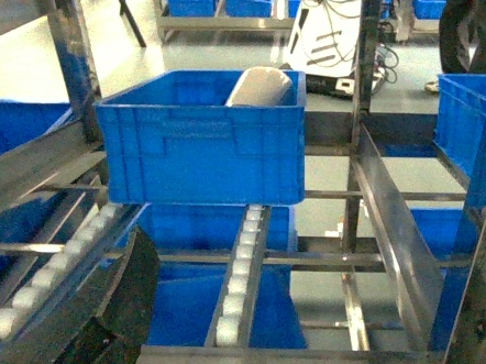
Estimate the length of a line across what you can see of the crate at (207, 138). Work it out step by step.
Actual span ≈ 30.0 cm
Edge pixels: (105, 138), (304, 138)
Span in the image = 304 - 105 = 199 px
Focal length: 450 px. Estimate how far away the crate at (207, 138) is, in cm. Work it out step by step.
Depth = focal length * actual span / span in the image = 450 * 30.0 / 199 = 67.8 cm
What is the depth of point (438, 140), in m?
1.040
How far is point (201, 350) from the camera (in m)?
0.433
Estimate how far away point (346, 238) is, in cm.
123.2
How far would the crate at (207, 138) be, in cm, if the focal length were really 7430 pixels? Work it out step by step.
Depth = focal length * actual span / span in the image = 7430 * 30.0 / 199 = 1120.1 cm
